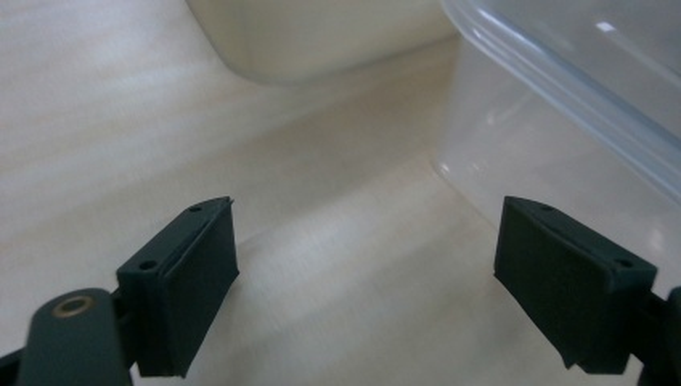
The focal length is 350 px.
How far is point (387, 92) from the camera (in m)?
0.151
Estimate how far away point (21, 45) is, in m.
0.139
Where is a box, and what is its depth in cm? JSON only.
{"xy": [285, 41], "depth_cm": 12.9}
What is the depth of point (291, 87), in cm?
14.6
